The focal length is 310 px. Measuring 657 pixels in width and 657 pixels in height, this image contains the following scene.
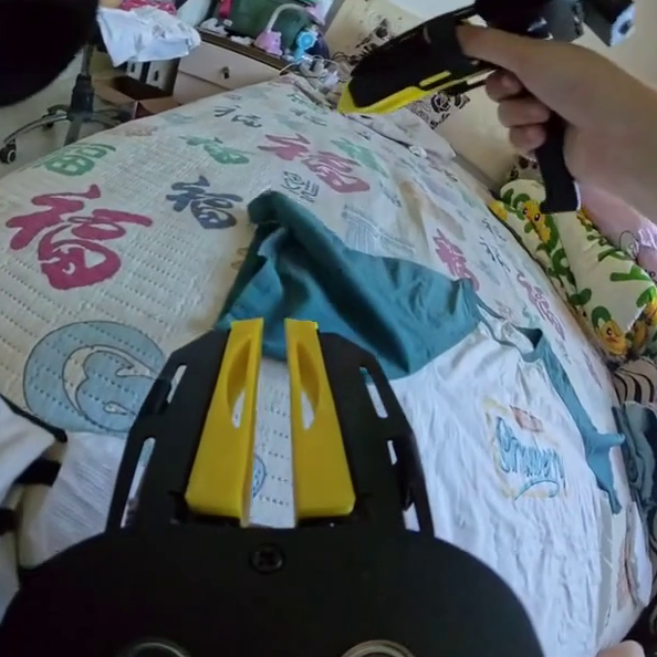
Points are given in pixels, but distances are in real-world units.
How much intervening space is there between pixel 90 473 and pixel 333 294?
248 mm

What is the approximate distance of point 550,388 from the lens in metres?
0.487

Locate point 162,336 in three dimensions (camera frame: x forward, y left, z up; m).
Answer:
(0.200, 0.118, -0.007)

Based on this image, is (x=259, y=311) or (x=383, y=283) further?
(x=383, y=283)

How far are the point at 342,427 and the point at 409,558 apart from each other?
0.123ft

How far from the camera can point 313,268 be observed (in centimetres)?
30.2

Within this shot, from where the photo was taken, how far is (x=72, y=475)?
0.118 meters

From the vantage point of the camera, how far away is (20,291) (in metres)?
0.151

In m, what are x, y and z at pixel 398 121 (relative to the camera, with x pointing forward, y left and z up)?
(1.251, -0.362, 0.952)

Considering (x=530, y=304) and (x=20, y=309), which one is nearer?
(x=20, y=309)

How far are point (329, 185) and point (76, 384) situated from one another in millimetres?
470

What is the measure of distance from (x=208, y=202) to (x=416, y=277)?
0.946 feet

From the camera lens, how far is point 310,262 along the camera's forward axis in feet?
0.993

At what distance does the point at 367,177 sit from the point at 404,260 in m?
0.297

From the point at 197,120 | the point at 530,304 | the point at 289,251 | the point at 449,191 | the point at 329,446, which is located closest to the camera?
the point at 329,446

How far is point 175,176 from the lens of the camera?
0.311 metres

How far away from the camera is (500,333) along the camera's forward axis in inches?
19.27

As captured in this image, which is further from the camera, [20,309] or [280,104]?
[280,104]

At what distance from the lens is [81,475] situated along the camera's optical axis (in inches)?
4.76

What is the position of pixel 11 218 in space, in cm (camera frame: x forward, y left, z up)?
(16.8, 27.5, 9.7)

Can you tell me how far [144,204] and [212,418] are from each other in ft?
0.928

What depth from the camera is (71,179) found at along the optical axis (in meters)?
0.227

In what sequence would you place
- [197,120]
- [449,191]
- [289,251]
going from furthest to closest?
[449,191], [197,120], [289,251]
